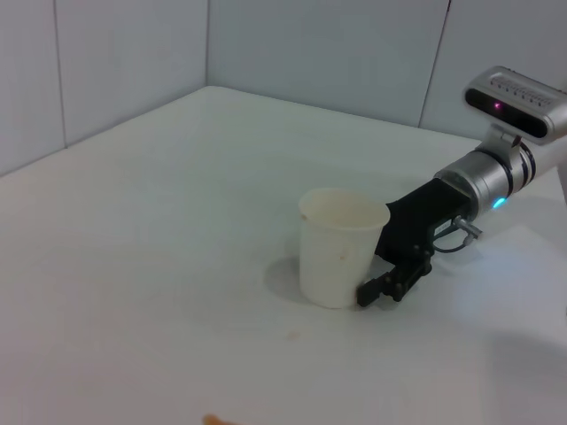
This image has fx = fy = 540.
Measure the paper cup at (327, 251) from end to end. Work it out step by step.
True span ≈ 9.6 cm
Edge pixels: (309, 298), (352, 190)
Span in pixels = √((352 − 309)² + (298 − 190)²) = 116 px
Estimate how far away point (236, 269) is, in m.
0.475
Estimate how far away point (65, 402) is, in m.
0.329
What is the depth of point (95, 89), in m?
0.687
